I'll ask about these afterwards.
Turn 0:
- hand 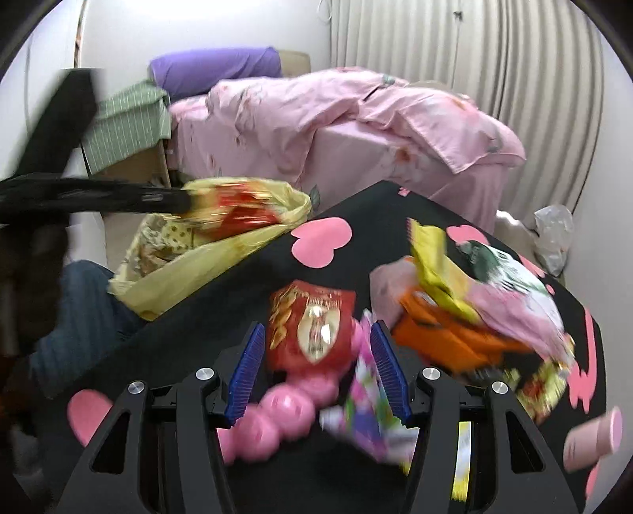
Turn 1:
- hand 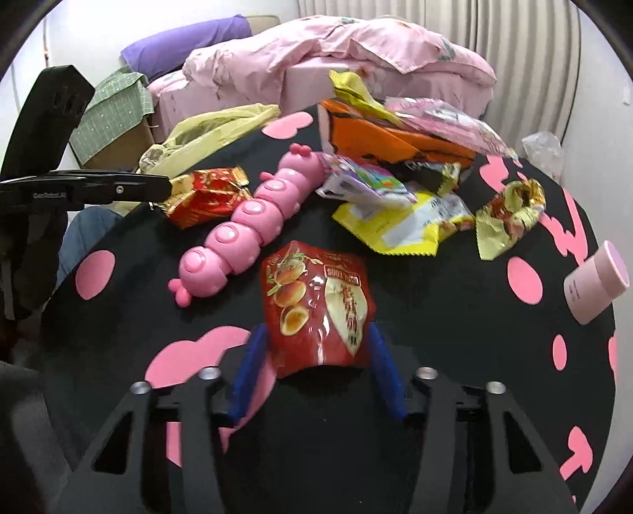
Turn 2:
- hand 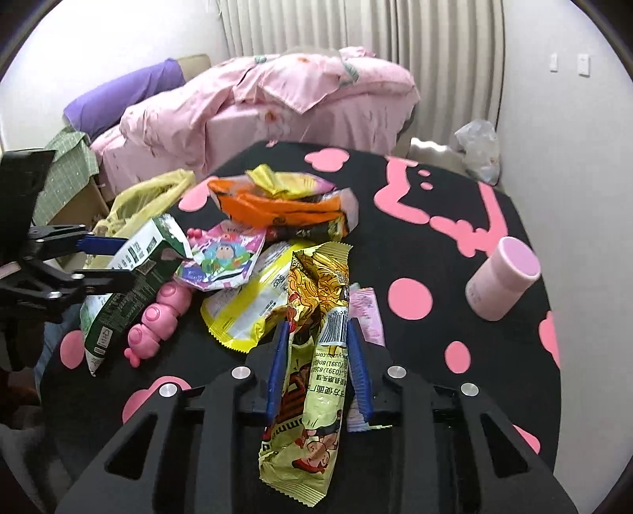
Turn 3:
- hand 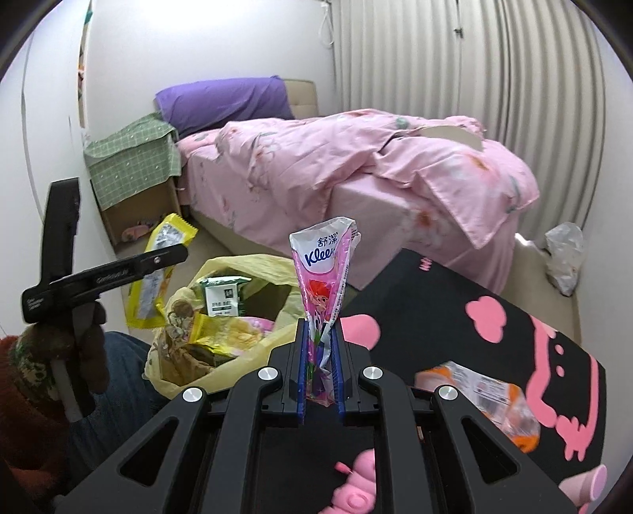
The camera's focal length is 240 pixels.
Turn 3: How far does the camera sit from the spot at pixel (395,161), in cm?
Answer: It's 47.1 cm away.
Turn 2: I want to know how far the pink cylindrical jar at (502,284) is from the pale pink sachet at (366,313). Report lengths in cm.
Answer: Close to 12.2 cm.
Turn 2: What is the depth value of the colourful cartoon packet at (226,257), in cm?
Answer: Around 19.3 cm.
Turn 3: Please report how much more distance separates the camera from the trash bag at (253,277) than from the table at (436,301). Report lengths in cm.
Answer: Just about 6.9 cm.
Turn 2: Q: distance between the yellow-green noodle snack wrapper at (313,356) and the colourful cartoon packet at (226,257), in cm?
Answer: My estimate is 12.2 cm.
